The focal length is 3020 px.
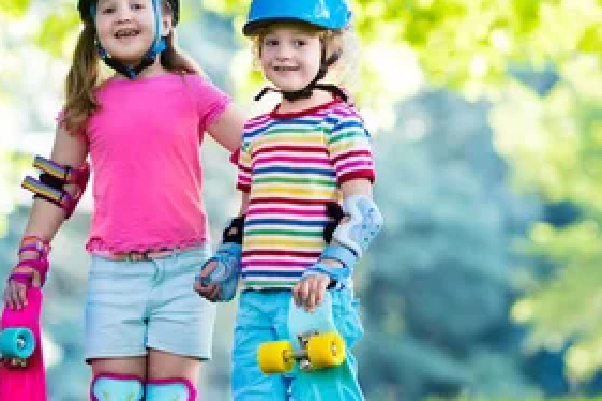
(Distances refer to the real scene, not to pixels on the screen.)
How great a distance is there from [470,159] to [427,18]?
46201mm

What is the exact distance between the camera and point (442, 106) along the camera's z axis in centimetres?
6526

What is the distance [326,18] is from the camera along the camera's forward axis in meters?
8.81

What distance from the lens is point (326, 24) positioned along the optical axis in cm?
880

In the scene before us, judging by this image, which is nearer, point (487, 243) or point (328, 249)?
point (328, 249)

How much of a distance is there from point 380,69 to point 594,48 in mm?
1544

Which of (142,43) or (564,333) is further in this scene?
(564,333)

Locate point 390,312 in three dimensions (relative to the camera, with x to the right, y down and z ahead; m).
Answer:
(1.78, 2.21, 59.93)

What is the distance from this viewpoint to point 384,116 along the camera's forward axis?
2424cm

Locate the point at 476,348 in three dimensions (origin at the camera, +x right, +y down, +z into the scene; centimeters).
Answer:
(357, 301, 6164)

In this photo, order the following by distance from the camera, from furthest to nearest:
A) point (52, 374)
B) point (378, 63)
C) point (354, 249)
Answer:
point (52, 374)
point (378, 63)
point (354, 249)

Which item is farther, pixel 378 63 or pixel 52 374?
pixel 52 374

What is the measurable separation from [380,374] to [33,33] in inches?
1364

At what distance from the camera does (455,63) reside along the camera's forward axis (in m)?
21.2

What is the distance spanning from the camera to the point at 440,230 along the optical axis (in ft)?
193

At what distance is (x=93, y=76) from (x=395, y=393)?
48.0m

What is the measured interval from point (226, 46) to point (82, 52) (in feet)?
148

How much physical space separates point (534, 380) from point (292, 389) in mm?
56563

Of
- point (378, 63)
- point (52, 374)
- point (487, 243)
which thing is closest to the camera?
point (378, 63)

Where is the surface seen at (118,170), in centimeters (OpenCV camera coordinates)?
(-57, -9, 936)

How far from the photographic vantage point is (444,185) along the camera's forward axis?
59.6 m

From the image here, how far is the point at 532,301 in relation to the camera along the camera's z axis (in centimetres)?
5076

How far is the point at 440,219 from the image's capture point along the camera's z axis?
58.4 meters
